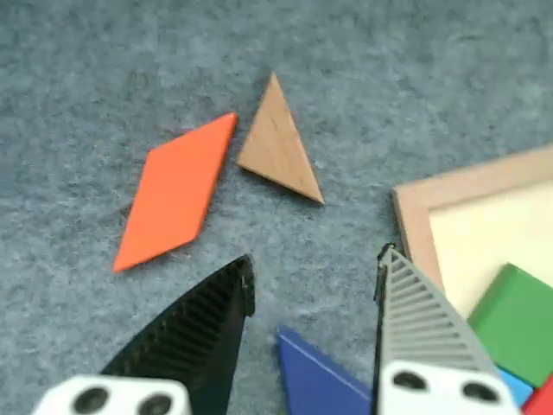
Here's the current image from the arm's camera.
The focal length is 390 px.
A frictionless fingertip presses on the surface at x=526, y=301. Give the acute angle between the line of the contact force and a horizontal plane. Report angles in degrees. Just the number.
90

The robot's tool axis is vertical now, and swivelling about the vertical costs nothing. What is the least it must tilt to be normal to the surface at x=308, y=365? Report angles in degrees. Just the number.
1

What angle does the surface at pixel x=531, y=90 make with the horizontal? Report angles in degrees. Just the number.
0

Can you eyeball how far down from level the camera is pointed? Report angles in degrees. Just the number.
81

